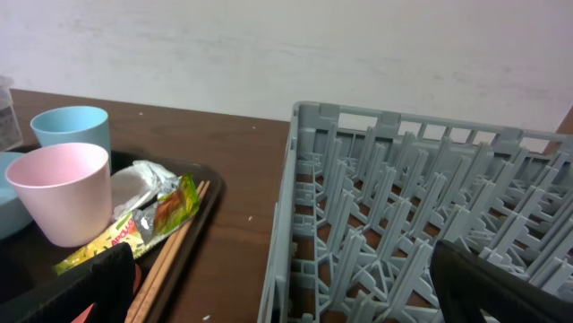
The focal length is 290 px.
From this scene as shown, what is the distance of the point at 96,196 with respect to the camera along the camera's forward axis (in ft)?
0.874

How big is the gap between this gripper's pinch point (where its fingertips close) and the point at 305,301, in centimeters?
18.6

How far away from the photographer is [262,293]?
0.860 ft

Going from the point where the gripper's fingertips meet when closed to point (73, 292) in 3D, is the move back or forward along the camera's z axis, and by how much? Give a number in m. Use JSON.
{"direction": "back", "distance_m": 0.033}

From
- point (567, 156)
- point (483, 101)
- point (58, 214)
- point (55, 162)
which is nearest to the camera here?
point (58, 214)

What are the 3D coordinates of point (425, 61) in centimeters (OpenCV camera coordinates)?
(26.6, -18.5, 54.1)

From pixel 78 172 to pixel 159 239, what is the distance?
0.357ft

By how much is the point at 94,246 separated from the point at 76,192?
56mm

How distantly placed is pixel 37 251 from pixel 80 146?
0.107 m

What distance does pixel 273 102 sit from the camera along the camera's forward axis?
0.597 metres

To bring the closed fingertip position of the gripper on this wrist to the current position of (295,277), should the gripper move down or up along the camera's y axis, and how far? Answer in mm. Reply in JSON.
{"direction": "down", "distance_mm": 73}

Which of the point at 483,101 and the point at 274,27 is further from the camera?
the point at 483,101

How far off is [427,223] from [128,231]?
341mm

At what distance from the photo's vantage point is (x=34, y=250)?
0.276 m

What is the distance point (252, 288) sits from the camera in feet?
0.887

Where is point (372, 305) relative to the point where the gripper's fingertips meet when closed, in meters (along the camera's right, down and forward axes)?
(0.068, 0.077, 0.127)

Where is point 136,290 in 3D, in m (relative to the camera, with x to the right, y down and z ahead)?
(-0.041, 0.036, 0.080)

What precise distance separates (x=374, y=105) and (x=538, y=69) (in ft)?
0.986

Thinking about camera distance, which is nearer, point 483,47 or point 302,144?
point 302,144

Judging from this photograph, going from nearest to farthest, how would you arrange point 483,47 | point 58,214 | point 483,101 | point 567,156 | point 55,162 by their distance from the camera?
point 58,214
point 55,162
point 567,156
point 483,47
point 483,101

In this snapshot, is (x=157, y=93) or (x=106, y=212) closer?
(x=106, y=212)

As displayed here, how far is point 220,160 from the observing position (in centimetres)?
45.9

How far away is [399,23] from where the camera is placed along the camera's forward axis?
0.512 m

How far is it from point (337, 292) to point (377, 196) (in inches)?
4.92

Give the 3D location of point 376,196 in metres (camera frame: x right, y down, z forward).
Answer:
(0.106, 0.041, 0.333)

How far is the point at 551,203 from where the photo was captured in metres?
0.404

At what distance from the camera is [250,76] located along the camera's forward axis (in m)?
0.573
